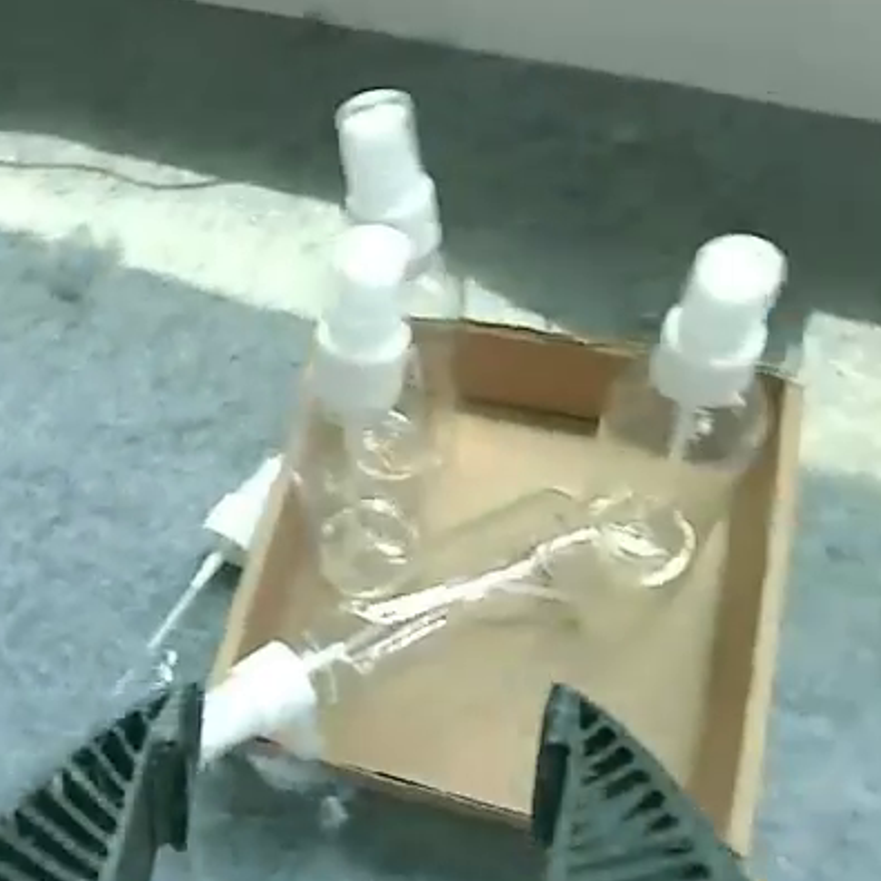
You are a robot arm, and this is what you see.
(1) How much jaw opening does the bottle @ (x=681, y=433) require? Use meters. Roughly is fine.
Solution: about 0.04 meters
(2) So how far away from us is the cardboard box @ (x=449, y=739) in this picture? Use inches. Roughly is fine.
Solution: about 13 inches
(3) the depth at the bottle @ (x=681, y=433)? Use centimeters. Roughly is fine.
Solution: about 26 centimeters
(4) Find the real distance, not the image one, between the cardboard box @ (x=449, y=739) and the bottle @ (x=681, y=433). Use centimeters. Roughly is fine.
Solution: about 12 centimeters
